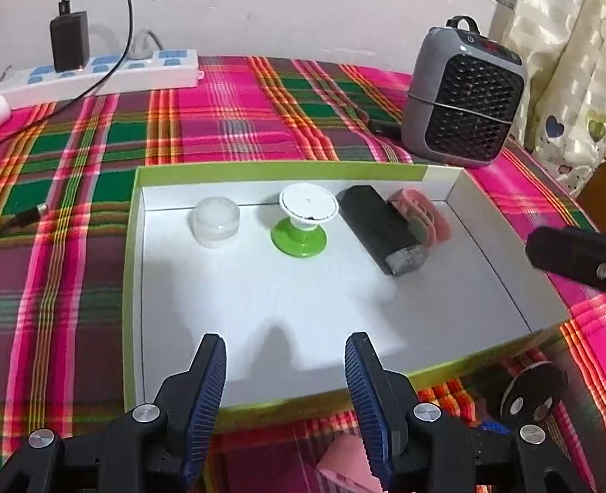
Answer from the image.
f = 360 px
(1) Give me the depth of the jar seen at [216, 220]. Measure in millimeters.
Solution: It's about 197 mm away.
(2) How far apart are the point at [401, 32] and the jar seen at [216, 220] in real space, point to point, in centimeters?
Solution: That's roughly 54.9 cm.
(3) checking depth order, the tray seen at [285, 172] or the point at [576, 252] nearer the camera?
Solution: That's the point at [576, 252].
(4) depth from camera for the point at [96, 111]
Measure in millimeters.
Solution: About 300 mm from the camera.
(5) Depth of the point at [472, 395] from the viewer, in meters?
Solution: Roughly 0.169 m.
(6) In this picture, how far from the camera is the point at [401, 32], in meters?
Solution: Somewhere near 0.544 m.
